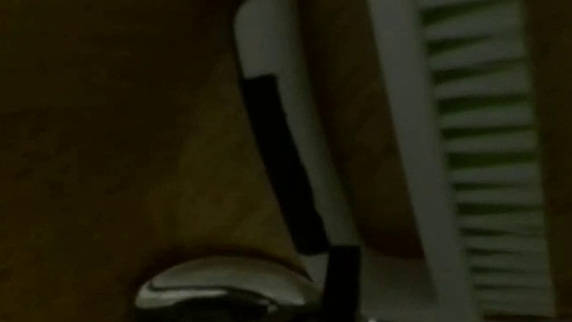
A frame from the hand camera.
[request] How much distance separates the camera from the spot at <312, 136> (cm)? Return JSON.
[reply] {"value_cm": 15.3}
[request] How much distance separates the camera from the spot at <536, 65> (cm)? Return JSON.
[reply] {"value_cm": 15.6}
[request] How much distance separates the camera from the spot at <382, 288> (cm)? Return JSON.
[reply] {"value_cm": 16.0}
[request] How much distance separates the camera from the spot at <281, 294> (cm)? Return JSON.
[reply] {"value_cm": 17.7}
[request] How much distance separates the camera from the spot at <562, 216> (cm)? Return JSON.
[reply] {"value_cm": 16.6}
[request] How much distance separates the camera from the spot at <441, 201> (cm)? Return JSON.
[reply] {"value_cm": 13.5}
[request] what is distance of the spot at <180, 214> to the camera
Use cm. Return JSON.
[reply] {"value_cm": 18.4}
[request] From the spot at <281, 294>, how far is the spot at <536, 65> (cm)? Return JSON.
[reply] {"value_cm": 8.9}
